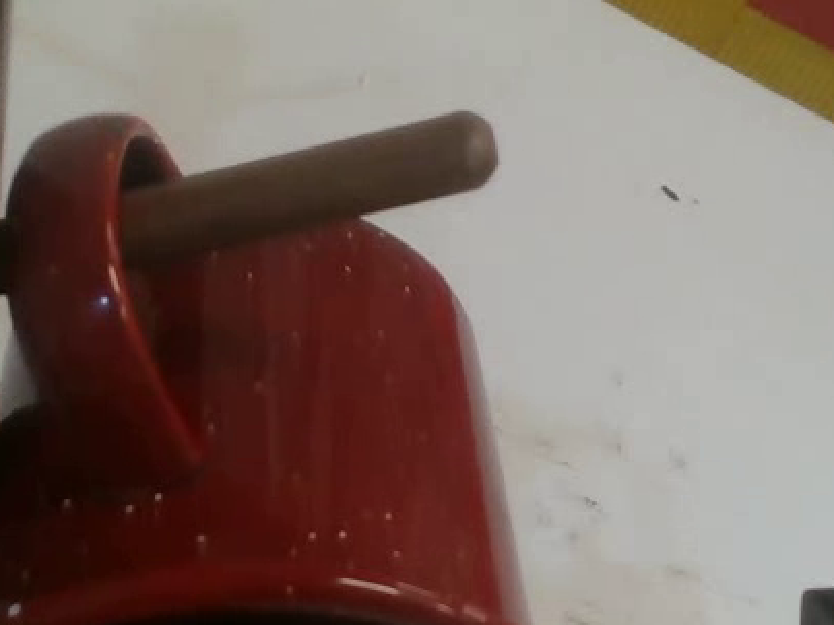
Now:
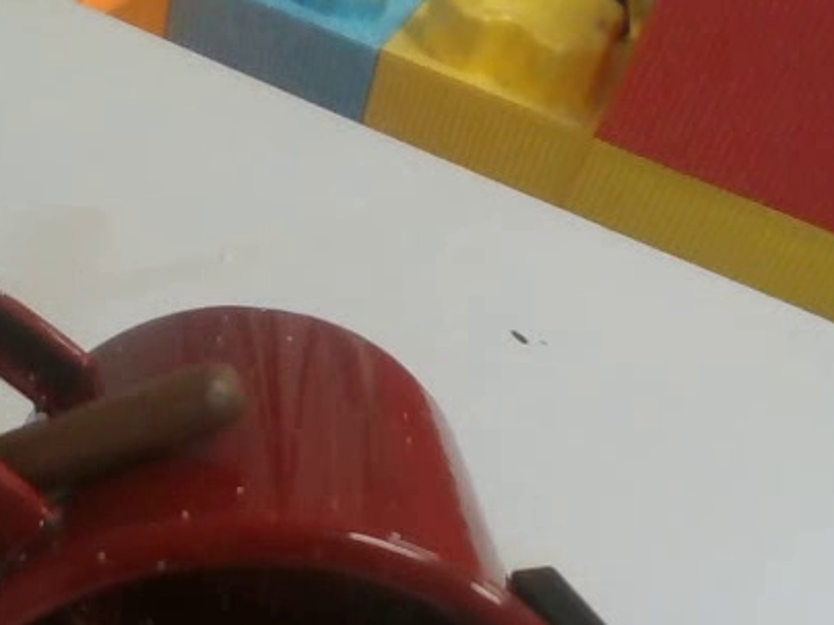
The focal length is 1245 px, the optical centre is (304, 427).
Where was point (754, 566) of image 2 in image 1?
out of view
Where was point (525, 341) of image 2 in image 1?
[675, 198]
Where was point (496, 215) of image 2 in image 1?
[650, 64]
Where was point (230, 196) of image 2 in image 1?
[370, 17]
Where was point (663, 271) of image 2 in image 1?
[823, 141]
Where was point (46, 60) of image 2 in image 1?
out of view
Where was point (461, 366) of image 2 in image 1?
[601, 218]
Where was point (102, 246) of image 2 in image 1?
[235, 56]
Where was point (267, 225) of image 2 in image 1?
[407, 51]
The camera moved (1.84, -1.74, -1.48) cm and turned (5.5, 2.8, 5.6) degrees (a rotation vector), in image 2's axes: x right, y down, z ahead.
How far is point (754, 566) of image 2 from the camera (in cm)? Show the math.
Same point in image 1: out of view, so can't triangulate
Depth: about 42.8 cm
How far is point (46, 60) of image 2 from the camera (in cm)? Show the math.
Same point in image 1: out of view, so can't triangulate
Depth: about 55.5 cm
